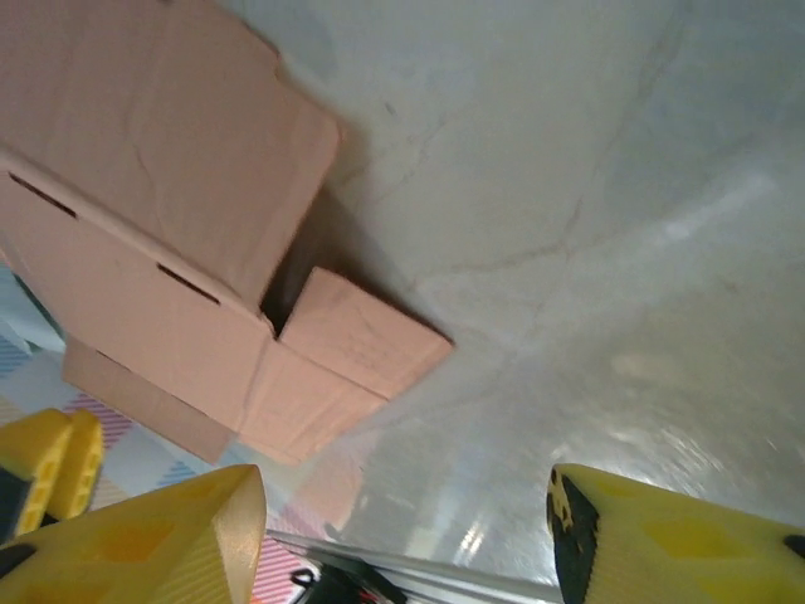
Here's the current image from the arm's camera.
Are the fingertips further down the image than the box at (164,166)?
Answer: Yes.
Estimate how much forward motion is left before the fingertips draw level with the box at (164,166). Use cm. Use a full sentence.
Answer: Depth-wise, along the approach, the box at (164,166) lies in front of the fingers by 2.1 cm.
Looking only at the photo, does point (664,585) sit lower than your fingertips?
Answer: Yes.
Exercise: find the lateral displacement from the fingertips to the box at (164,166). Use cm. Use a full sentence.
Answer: The lateral offset of the box at (164,166) from the gripper fingertips is 4.3 cm to the left.
